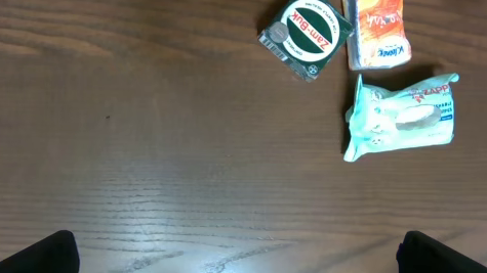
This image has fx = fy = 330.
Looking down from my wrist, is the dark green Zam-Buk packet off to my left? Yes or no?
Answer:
no
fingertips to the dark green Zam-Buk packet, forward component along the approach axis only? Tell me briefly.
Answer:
Something like 9.3 inches.
